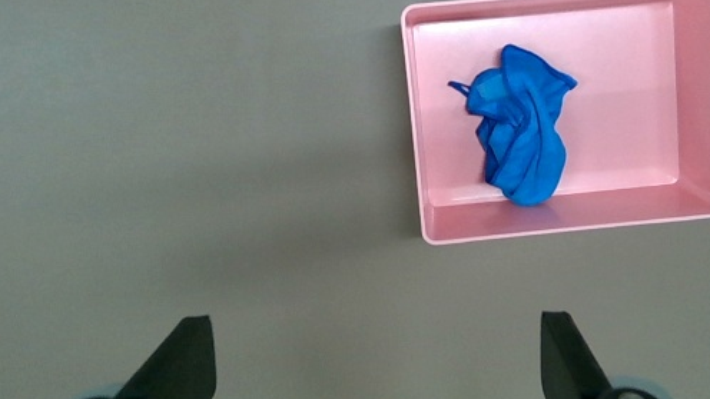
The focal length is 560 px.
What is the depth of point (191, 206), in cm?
66.1
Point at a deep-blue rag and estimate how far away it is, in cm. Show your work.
Location: (517, 97)
Opposite edges: (501, 53), (554, 189)
Apparent size = √((554 - 501)² + (189 - 53)²) = 146 px
Actual size ≈ 16.4 cm
Distance = focal length · actual size / apparent size = 560 · 16.4 / 146 = 62.9 cm
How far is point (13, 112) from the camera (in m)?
0.646
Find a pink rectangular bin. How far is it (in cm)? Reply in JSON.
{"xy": [644, 126], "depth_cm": 64.5}
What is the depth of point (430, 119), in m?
0.647
